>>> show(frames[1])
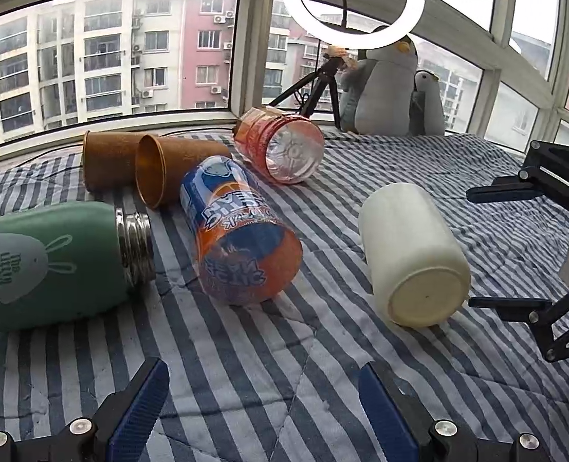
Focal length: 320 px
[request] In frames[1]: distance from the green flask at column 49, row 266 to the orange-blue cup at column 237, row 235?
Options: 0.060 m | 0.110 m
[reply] 0.110 m
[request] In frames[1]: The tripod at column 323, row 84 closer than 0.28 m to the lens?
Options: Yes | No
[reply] No
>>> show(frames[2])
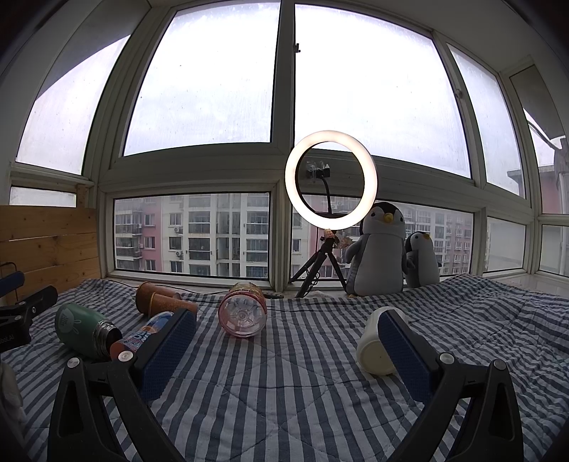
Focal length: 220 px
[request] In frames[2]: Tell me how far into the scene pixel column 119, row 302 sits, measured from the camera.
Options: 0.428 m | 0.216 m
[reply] 0.428 m
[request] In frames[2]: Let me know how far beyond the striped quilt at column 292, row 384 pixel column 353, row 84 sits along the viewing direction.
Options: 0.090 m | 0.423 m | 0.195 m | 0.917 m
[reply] 0.423 m
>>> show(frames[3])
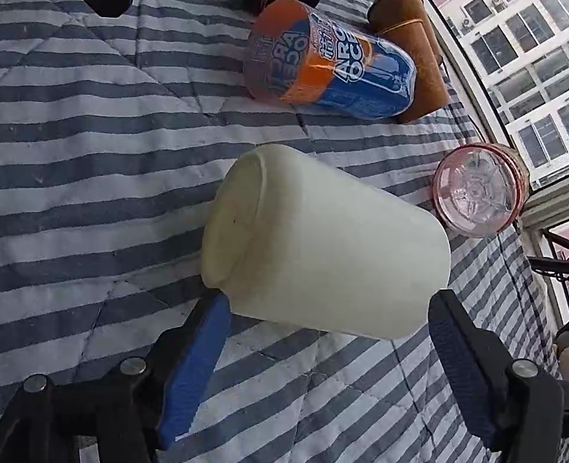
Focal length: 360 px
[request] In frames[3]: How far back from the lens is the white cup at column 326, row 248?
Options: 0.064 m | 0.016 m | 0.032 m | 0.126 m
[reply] 0.126 m
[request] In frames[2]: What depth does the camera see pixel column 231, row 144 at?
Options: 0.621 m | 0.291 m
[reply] 0.621 m
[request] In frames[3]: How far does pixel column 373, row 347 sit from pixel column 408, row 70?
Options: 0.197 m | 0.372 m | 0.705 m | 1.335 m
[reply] 0.197 m
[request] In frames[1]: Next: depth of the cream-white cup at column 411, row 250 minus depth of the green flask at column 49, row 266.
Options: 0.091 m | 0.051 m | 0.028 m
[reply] 0.051 m
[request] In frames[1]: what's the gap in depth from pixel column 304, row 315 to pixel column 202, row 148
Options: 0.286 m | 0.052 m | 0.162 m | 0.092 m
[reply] 0.092 m
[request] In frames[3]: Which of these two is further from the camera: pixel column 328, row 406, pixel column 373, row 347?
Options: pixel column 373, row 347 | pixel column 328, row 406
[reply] pixel column 373, row 347
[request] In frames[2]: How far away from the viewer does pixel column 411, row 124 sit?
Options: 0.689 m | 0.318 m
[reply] 0.689 m
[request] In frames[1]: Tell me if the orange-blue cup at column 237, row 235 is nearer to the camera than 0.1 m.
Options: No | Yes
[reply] No
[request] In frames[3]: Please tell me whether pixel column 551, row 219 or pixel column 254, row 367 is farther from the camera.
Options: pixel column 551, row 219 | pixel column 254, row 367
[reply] pixel column 551, row 219
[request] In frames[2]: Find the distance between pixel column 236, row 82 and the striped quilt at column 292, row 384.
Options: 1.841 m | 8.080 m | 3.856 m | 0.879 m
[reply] 0.879 m
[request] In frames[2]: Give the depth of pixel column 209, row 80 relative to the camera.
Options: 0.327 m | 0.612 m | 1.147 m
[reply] 0.612 m
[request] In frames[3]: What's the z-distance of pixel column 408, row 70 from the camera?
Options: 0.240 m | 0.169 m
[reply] 0.240 m
